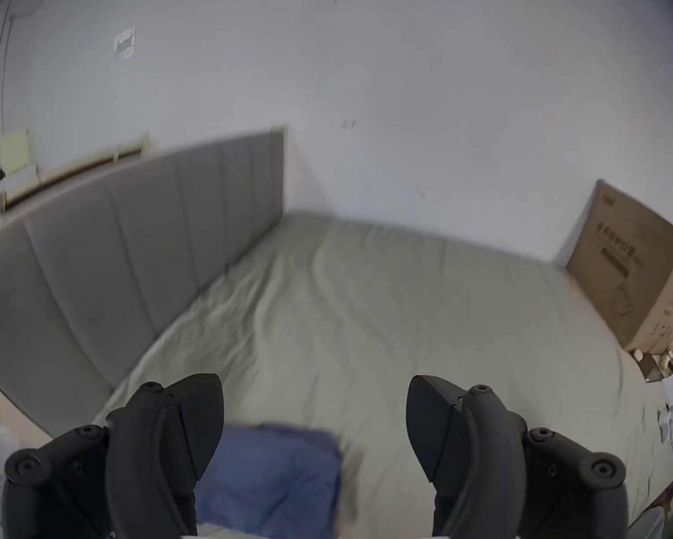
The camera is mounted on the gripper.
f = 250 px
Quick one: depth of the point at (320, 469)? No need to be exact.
29 centimetres
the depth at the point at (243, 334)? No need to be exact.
51 centimetres
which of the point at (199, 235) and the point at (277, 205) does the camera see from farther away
the point at (277, 205)
